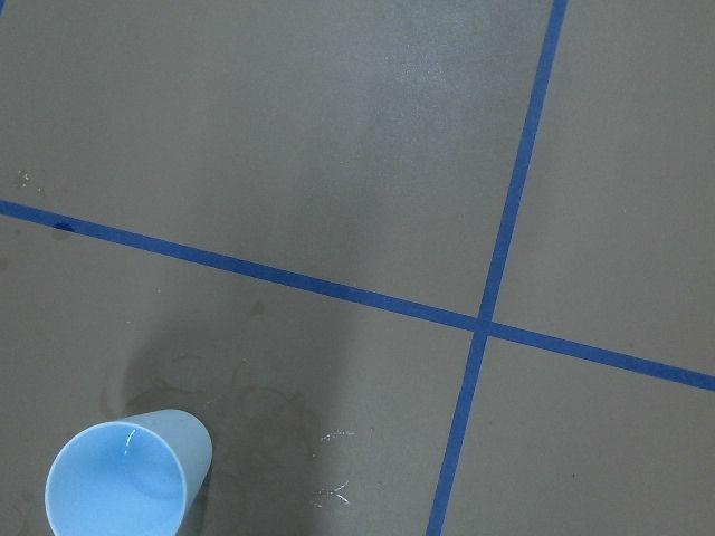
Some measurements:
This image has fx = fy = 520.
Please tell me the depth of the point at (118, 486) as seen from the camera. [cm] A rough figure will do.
Estimated at 33 centimetres.
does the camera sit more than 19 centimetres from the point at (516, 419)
Yes.
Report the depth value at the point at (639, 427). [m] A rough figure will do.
Depth: 0.35 metres.
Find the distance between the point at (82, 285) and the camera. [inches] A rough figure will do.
The point at (82, 285) sits about 14 inches away.
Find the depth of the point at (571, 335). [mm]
Depth: 353 millimetres.
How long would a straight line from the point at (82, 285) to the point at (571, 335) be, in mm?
341 millimetres or so.
